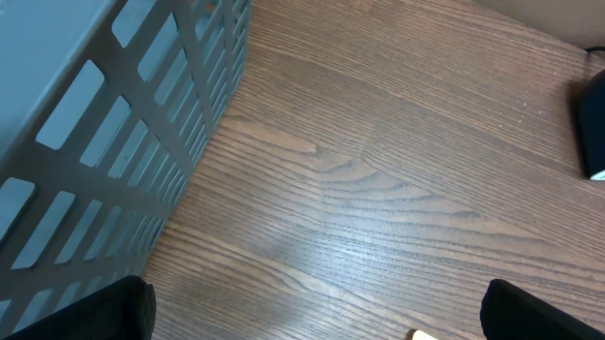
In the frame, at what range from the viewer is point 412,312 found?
0.318 meters

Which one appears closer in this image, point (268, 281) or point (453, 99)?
point (268, 281)

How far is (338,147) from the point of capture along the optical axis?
1.145 feet

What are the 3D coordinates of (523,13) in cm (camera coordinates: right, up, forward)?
(27.0, 19.1, 40.4)

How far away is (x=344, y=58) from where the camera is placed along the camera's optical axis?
37.4 cm

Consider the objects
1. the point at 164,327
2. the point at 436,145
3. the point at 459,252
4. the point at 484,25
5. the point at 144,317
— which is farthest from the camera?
the point at 484,25

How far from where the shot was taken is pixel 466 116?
14.77 inches

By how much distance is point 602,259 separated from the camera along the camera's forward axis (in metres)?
0.354

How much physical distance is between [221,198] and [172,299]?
9.9 cm

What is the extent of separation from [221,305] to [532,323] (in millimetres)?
275

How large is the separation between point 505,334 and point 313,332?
251 mm

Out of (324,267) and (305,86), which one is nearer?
(324,267)

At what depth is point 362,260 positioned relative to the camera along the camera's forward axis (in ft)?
1.064

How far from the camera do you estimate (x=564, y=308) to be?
1.104 feet

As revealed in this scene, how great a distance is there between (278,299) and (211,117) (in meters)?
0.173

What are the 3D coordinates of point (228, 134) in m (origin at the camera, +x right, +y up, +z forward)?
(-0.074, 0.035, 0.338)

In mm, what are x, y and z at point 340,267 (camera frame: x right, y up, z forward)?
(37, -94, 321)

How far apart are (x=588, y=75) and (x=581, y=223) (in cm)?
18.7

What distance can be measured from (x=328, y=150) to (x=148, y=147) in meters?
0.208

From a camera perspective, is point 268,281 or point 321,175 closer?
point 268,281

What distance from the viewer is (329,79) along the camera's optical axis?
14.42 inches

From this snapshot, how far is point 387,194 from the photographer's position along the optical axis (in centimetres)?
34.3

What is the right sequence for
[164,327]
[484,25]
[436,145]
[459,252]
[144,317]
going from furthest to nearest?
[484,25]
[436,145]
[459,252]
[164,327]
[144,317]
